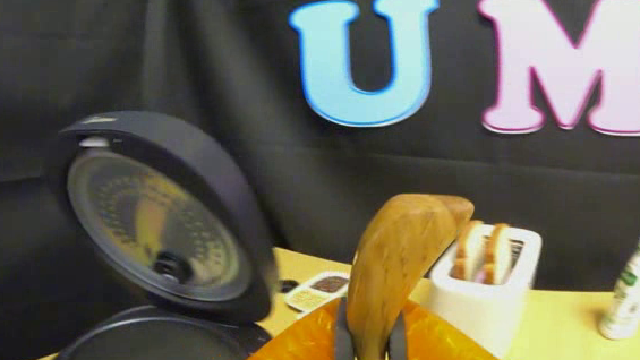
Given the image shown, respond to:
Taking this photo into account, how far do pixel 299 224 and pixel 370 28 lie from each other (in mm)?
540

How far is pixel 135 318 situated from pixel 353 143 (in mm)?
575

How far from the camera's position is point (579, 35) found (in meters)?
0.502

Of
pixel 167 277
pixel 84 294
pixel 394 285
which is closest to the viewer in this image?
pixel 394 285

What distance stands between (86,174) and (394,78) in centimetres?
59.1

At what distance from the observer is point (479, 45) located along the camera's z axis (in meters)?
0.601

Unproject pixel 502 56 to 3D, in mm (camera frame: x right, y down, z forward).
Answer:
(342, -262, 586)

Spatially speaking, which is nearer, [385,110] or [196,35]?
[385,110]

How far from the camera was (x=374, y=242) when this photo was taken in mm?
111

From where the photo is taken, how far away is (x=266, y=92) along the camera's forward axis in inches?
32.80

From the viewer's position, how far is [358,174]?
2.579ft

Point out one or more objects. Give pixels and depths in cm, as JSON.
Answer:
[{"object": "chopstick holder", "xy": [485, 289], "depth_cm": 38.9}, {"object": "wooden spoon", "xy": [394, 255], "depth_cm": 10.9}]

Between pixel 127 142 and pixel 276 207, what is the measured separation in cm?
68.1

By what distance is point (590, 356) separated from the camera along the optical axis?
1.204ft

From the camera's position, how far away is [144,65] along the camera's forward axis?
0.932 metres

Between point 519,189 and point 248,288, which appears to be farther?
point 519,189

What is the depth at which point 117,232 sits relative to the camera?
347 mm

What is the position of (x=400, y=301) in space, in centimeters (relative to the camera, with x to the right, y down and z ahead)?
(2.5, 4.6, 11.1)
